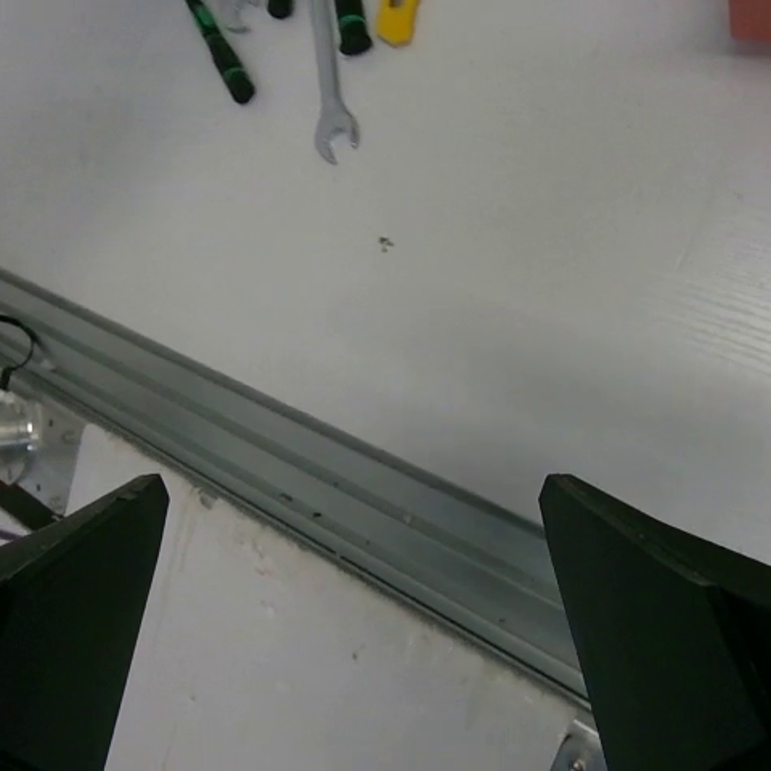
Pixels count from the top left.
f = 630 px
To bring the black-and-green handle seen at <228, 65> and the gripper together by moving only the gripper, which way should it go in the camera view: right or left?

Left

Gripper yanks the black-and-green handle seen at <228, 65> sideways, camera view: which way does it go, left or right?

Right

